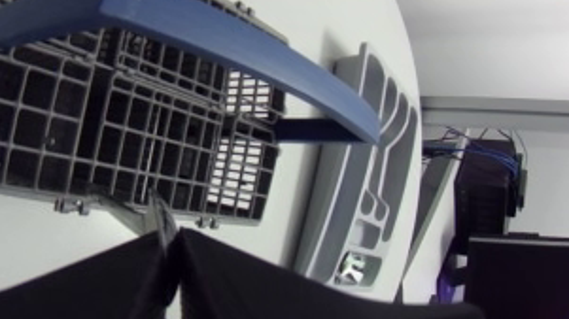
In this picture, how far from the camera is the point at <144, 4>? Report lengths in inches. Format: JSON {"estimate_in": 4.7}
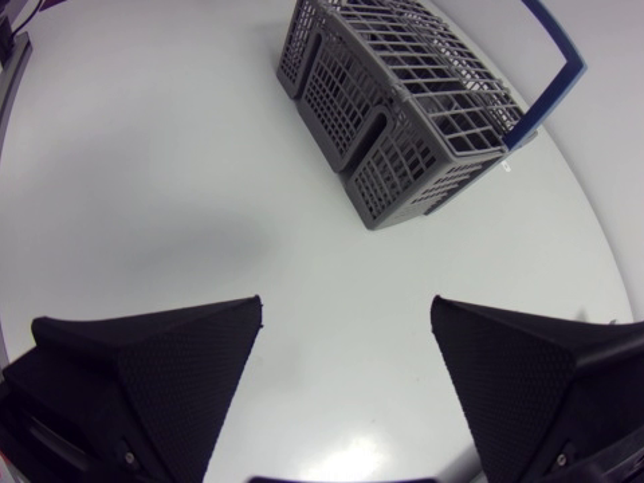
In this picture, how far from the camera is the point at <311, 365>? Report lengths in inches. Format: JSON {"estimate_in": 8.3}
